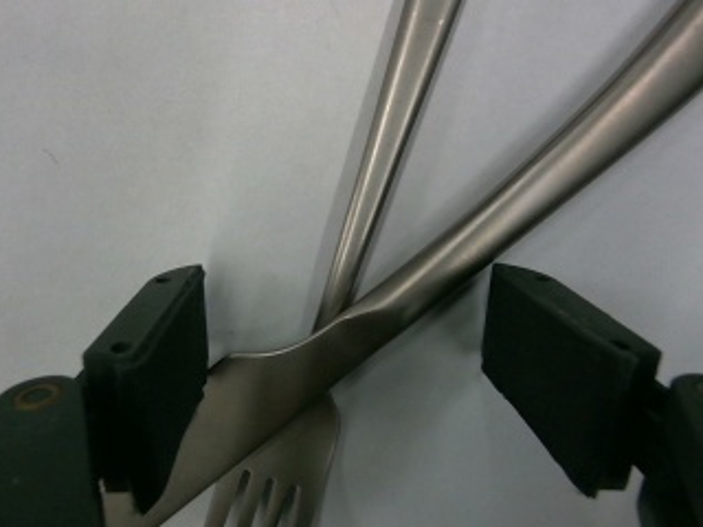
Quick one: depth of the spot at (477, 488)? 11.6 centimetres
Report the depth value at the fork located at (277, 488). 11.1 centimetres
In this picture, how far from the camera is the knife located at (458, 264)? 10.6 centimetres
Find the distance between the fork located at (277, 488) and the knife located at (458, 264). 6.7 centimetres
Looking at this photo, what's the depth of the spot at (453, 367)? 11.2 centimetres
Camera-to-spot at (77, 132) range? 10.1 centimetres
